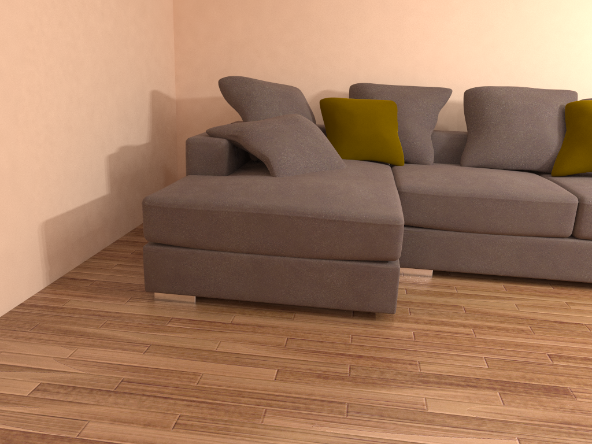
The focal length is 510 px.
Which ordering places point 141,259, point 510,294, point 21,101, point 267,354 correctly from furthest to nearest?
point 141,259, point 510,294, point 21,101, point 267,354

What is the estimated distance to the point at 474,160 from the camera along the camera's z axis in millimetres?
3564

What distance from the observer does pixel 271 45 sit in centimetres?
421

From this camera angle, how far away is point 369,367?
2105 millimetres

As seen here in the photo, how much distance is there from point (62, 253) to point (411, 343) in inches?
77.1

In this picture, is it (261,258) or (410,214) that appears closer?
(261,258)

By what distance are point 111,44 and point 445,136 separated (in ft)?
7.84

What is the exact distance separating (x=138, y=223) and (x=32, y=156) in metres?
1.35

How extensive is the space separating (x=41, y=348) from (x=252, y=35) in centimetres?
299

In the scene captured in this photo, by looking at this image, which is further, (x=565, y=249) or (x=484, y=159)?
(x=484, y=159)

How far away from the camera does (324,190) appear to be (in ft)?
8.54

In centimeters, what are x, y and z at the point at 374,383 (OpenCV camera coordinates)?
(31, 63, 200)

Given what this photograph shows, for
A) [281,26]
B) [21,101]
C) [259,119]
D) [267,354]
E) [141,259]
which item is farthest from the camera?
[281,26]

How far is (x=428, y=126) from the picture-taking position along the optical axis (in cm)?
370

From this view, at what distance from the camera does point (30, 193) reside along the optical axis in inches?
101

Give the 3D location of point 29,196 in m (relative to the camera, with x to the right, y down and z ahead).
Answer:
(-1.33, -0.13, 2.56)

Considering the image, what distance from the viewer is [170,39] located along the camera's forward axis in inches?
167

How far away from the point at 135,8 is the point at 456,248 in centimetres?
268

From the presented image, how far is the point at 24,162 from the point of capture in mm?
2504

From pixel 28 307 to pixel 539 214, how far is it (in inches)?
108

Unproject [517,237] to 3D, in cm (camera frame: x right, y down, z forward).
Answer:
(126, 9, 293)

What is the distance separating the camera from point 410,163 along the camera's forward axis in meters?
3.69

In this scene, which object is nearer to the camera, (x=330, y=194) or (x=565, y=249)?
(x=330, y=194)
